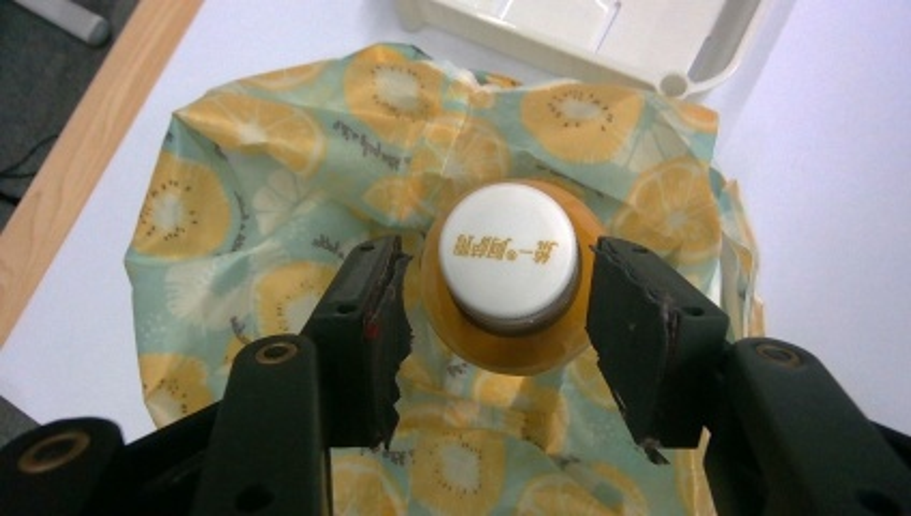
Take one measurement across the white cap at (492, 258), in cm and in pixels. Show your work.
Physical size ≈ 2.9 cm
Endpoints: (439, 258), (576, 258)
Size in pixels = 576 - 439 = 137 px
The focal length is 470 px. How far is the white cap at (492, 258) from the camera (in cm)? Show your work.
Distance from the camera = focal length · physical size / size in pixels = 470 · 2.9 / 137 = 9.9 cm
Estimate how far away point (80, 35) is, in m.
1.152
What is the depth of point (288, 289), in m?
0.200
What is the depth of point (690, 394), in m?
0.075
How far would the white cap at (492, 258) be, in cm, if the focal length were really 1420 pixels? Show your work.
Distance from the camera = focal length · physical size / size in pixels = 1420 · 2.9 / 137 = 30.1 cm
